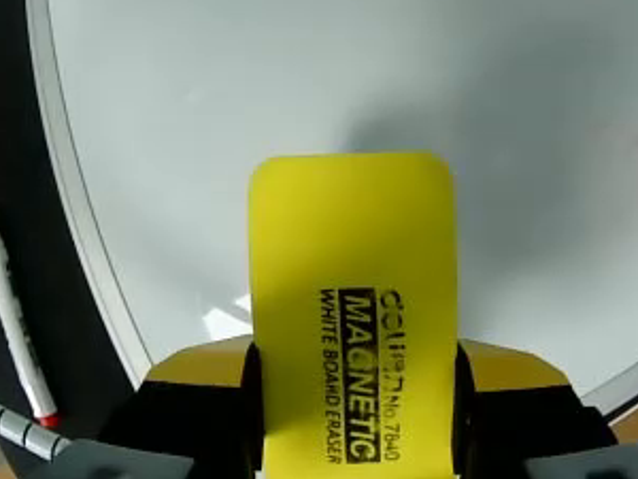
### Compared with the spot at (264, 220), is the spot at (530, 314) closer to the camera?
No

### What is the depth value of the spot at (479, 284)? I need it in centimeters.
Approximately 17.5 centimetres

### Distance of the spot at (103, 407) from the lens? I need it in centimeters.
Approximately 21.7 centimetres

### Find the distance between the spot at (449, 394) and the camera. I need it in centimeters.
Approximately 9.6 centimetres

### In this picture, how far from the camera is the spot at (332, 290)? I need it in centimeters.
Approximately 9.8 centimetres

